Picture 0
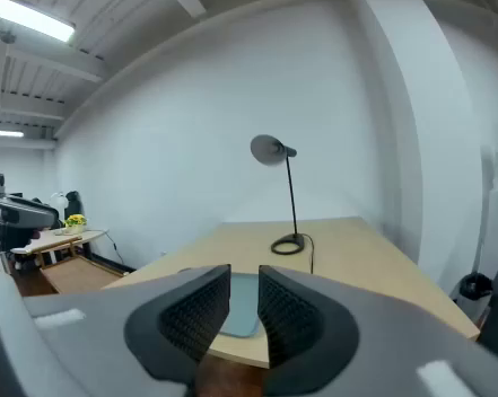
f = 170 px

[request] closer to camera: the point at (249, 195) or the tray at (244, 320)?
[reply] I'd say the tray at (244, 320).
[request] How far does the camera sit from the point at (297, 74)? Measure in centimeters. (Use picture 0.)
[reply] Roughly 92.6cm.
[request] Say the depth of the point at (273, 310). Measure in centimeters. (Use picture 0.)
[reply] The point at (273, 310) sits about 9.0cm away.
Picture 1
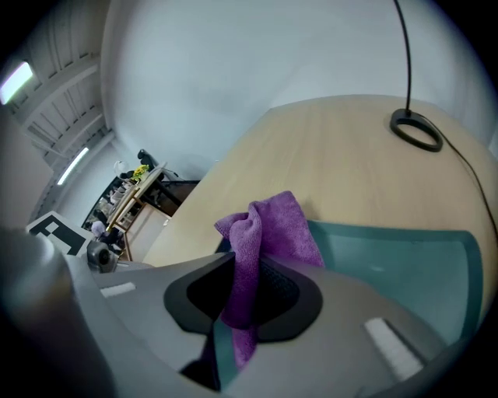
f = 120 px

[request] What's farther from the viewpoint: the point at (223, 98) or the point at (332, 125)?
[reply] The point at (223, 98).
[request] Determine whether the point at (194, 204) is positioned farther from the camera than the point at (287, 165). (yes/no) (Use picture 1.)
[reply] Yes
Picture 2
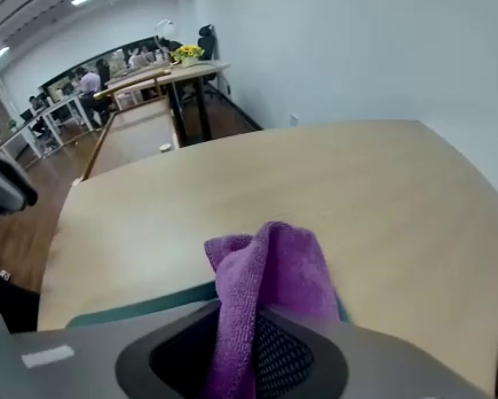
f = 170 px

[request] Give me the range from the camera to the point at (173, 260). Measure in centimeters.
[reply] The camera is 15.3cm from the point at (173, 260).
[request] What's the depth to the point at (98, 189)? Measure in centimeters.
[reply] 22.1cm.
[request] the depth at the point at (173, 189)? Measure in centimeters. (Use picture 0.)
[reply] Around 138.7cm.
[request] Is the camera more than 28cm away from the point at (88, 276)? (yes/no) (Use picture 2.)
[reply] No
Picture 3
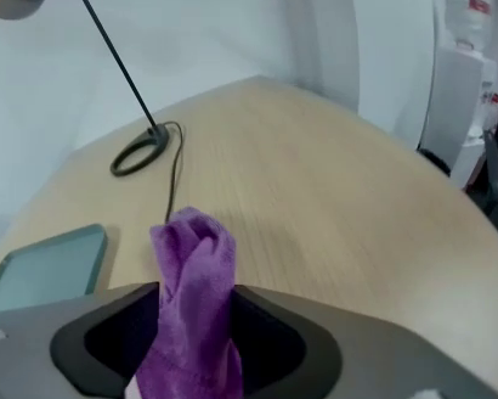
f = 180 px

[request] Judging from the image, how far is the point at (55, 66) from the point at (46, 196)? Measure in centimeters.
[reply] It's about 55.0cm.
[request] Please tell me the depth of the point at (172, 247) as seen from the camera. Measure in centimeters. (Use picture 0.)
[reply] Estimated at 151.9cm.
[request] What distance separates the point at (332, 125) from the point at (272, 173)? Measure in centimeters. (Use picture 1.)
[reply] It comes to 21.3cm.
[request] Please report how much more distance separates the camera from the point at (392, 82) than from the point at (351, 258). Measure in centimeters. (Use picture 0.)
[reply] Close to 13.1cm.
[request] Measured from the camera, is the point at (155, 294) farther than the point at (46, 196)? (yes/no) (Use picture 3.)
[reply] No
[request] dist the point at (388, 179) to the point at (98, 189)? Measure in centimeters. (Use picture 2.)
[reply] Around 45.1cm.
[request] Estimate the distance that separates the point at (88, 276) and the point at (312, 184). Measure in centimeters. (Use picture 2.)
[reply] That's roughly 29.1cm.
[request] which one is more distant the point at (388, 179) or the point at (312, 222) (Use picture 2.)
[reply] The point at (388, 179) is further.
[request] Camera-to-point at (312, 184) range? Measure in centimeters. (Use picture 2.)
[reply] Roughly 22.1cm.
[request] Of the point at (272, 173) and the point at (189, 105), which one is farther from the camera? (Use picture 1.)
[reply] The point at (189, 105).
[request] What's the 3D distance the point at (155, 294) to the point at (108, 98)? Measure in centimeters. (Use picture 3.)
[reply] approx 81.4cm
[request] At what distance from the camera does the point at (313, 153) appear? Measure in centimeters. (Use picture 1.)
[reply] That's 19.5cm.
